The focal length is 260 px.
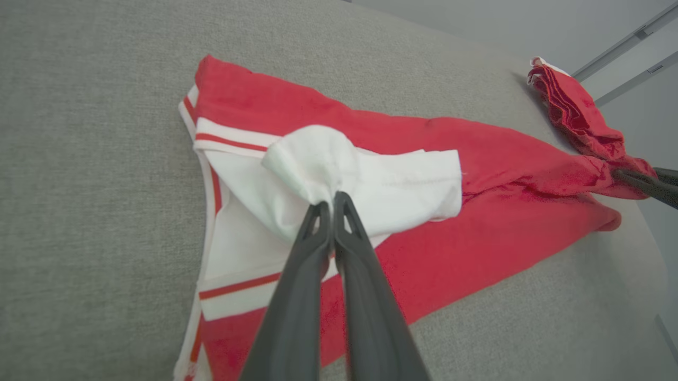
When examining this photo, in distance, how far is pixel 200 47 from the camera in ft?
0.63

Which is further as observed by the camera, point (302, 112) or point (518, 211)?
point (518, 211)

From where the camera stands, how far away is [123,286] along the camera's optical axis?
11.5 centimetres

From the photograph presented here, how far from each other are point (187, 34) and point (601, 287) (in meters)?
0.47

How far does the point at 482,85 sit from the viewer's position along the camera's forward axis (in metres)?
0.34

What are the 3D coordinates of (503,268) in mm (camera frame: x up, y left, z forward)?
(-71, -136, 210)

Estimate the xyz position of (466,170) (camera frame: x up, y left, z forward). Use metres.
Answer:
(0.010, -0.106, 0.212)

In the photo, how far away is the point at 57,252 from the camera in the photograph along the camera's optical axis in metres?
0.11

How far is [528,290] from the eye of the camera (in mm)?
217

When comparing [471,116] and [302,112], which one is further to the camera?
[471,116]

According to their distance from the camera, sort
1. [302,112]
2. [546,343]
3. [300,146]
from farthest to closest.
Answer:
[546,343] > [302,112] > [300,146]

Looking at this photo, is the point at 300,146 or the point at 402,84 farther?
the point at 402,84

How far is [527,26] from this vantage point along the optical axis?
75.7cm

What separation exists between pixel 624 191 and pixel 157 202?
421 millimetres

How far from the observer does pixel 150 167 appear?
14.1 centimetres

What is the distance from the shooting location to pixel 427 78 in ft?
0.96

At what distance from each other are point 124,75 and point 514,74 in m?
0.52

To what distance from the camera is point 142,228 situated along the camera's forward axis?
12.8 centimetres

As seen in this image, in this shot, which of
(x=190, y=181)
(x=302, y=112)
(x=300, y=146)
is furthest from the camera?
(x=302, y=112)

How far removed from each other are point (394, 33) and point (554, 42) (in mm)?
868

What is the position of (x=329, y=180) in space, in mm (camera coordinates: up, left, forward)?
(1, 3, 100)

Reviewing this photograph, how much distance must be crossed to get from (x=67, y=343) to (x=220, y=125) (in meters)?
0.12

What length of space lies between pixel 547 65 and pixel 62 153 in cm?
55.9
